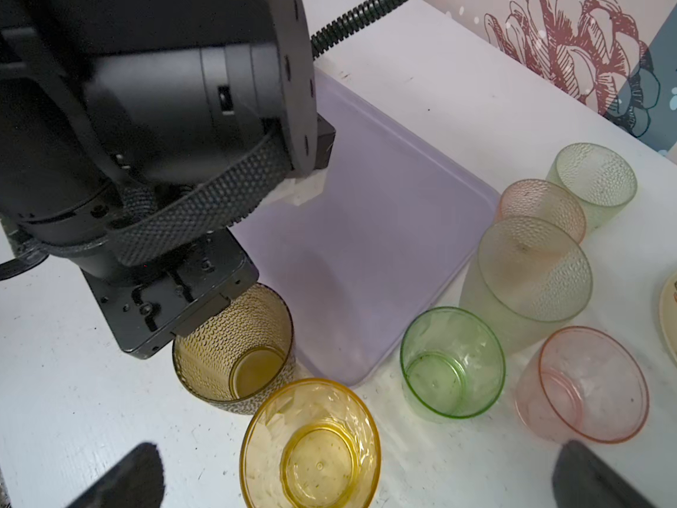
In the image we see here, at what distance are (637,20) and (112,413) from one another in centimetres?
65.5

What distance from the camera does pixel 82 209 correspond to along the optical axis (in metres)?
0.145

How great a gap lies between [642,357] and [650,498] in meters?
0.107

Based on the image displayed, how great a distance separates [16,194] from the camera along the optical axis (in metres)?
0.130

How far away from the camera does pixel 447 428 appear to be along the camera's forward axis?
0.332 m

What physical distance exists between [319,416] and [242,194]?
0.831 feet

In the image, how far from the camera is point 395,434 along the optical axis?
0.332 metres

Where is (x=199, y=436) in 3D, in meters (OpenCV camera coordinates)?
(-0.112, 0.137, 0.337)

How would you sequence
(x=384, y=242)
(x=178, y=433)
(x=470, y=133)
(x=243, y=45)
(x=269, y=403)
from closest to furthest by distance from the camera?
1. (x=243, y=45)
2. (x=269, y=403)
3. (x=178, y=433)
4. (x=384, y=242)
5. (x=470, y=133)

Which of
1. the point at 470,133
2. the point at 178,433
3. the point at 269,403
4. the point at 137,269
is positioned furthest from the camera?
the point at 470,133

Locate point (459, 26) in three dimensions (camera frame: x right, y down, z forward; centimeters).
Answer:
(18.9, -33.0, 59.0)

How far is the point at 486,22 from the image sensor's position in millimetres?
575

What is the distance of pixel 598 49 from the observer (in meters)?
0.475

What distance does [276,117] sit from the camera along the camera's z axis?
0.323ft

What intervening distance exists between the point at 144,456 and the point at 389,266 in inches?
12.74

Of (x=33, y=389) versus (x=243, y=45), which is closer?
(x=243, y=45)

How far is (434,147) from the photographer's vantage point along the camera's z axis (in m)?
0.472

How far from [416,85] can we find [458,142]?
0.360ft

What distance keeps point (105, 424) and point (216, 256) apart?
23.4 cm

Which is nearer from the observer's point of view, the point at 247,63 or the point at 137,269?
the point at 247,63

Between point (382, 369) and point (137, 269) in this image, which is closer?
point (137, 269)

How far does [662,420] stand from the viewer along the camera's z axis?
32.6 cm

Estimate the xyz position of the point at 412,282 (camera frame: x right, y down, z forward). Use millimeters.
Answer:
(74, 26, 391)
